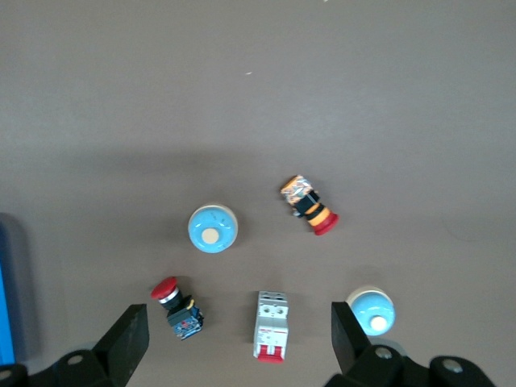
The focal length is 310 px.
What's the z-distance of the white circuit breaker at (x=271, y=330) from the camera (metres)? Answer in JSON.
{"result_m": 0.378}
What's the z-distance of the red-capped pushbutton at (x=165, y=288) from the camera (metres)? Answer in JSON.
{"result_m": 0.405}
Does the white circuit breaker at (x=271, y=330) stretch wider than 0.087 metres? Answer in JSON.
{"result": false}
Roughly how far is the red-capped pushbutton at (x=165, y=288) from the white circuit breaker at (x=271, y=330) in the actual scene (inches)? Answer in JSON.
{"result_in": 5.7}
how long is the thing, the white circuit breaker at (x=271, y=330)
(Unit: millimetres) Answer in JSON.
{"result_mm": 86}
